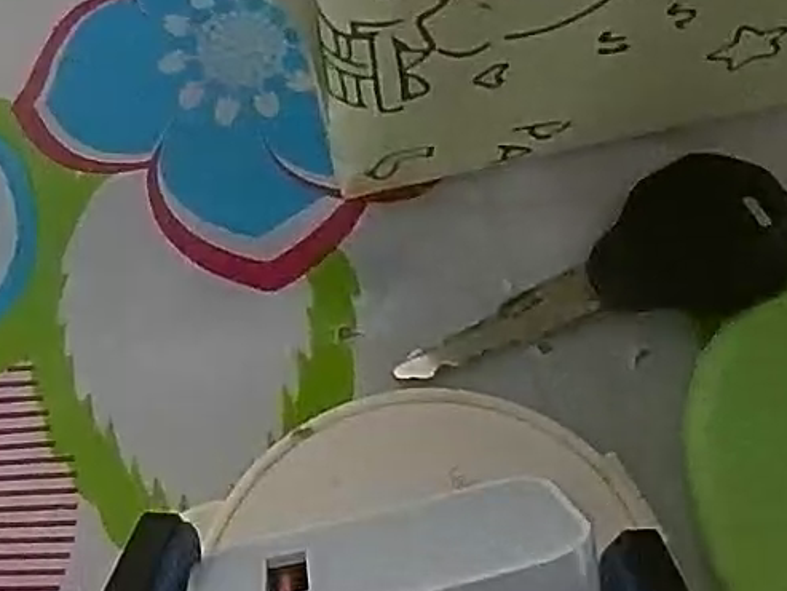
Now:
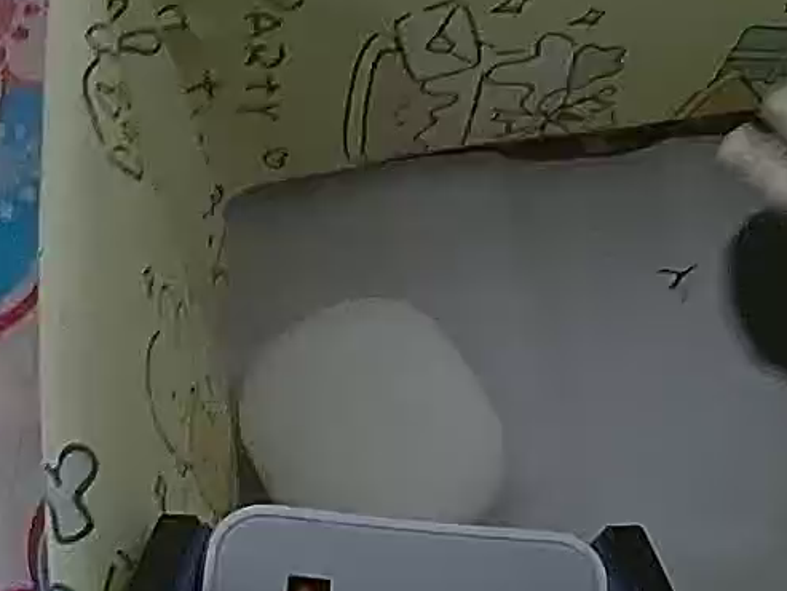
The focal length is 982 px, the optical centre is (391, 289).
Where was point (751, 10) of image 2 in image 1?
out of view
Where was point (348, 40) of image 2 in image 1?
out of view
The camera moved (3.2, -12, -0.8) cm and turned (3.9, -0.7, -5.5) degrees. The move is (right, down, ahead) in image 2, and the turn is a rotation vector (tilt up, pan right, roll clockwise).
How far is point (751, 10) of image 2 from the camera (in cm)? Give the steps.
In image 1: out of view, so can't triangulate
Estimated depth: about 18.7 cm
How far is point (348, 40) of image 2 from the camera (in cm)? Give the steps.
In image 1: out of view, so can't triangulate
Estimated depth: about 17.9 cm
